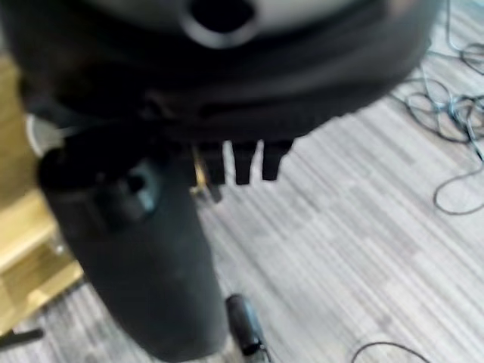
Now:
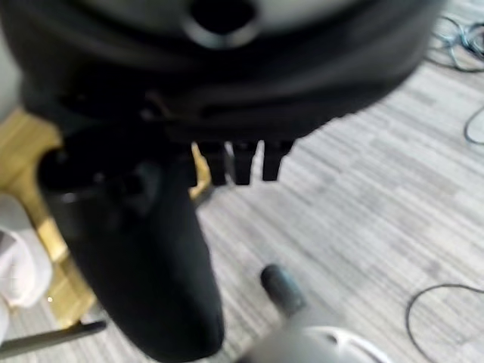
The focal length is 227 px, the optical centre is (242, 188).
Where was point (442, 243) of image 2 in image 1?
[395, 298]
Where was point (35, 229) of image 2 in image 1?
out of view
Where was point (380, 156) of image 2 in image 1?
[357, 203]
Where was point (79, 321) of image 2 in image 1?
[11, 330]
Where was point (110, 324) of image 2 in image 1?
[48, 333]
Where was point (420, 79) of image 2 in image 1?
[405, 136]
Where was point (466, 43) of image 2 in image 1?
[451, 112]
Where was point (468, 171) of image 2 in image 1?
[430, 234]
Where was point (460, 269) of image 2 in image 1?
[407, 326]
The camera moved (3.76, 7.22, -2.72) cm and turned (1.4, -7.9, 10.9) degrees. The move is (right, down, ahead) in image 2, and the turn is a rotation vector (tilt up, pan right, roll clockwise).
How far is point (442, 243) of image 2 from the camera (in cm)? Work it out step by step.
In image 1: (395, 298)
Lens distortion: small
Without the rotation = (395, 298) rotated by (-1.4, 7.9, -10.9) degrees = (470, 280)
Shift in y = 280 - 243 = 37 px
Pixels from centre = 280 - 188 = 92 px
Depth = (focal length * move down - pixels from centre * move ahead) / shift = (227 * 7.22 - 92 * (-2.72)) / 37 = (1638.94 - (-250.24)) / 37 = 1889.18 / 37 = 51.1 cm
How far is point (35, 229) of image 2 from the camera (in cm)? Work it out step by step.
In image 1: out of view, so can't triangulate
Estimated depth: about 40.6 cm
